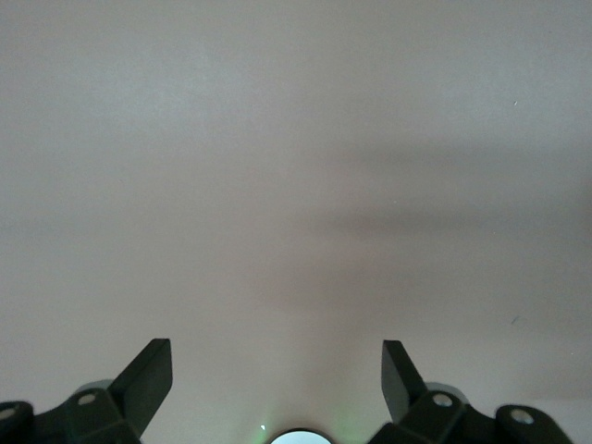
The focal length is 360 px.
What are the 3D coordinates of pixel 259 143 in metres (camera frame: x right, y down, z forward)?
(-0.061, -0.128, 0.558)

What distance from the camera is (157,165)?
567mm

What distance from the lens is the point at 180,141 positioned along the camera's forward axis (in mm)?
557

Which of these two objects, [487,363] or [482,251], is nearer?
[482,251]

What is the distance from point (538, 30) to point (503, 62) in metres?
0.060

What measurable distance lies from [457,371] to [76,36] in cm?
85.0

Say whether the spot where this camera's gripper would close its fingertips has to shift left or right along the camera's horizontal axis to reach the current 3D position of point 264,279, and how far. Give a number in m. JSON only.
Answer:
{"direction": "left", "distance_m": 0.050}

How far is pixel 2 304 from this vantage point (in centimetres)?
63.3

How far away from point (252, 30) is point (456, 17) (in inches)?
11.52

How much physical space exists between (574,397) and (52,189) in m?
1.027

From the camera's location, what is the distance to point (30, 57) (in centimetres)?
52.3

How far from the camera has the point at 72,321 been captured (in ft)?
2.113

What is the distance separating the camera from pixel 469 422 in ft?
0.328

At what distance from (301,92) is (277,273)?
297 millimetres

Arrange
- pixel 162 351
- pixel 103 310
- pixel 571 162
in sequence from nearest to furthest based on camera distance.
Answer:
pixel 162 351 < pixel 571 162 < pixel 103 310

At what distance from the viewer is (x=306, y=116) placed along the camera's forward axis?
0.546 m

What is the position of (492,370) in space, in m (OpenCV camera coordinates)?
(0.370, 0.276, 0.679)

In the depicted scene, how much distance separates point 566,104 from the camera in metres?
0.543

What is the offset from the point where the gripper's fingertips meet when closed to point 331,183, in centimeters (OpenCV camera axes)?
(6.3, -13.0, 41.0)

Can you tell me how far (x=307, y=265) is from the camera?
24.24 inches

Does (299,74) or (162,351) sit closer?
(162,351)

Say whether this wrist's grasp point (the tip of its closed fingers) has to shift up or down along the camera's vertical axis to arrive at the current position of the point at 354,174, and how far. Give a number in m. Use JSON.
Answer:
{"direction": "up", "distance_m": 0.144}

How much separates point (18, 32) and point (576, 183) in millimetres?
882

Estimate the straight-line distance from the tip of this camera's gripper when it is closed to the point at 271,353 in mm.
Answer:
533

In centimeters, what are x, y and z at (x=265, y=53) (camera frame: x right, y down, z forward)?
(-5.0, -25.3, 52.2)

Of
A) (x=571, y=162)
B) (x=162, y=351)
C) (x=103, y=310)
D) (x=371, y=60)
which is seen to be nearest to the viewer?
(x=162, y=351)
